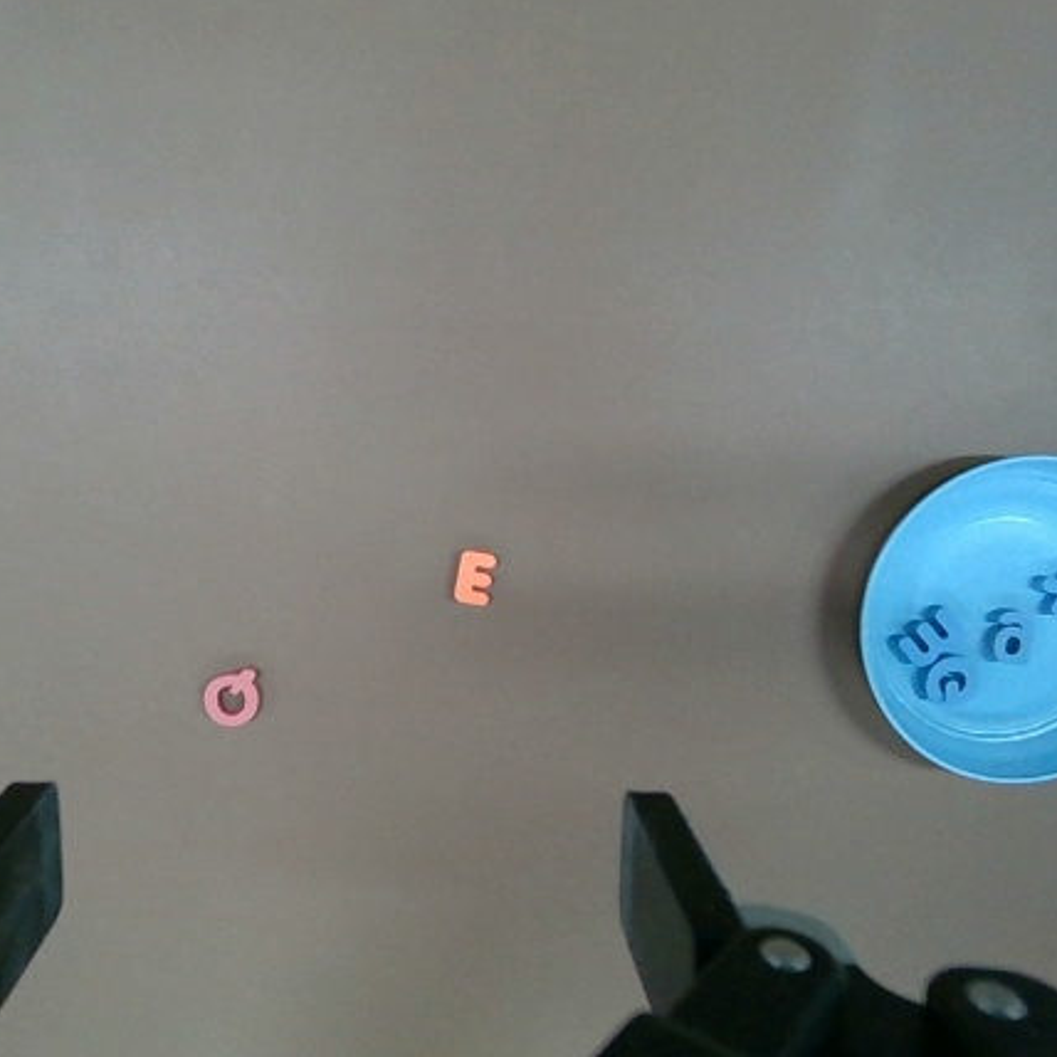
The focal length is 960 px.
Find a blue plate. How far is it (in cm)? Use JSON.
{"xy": [1023, 606], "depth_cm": 57.6}
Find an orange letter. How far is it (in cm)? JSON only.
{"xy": [475, 581], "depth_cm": 56.9}
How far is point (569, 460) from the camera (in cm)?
57.0
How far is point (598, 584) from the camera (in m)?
0.578
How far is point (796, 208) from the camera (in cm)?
55.5
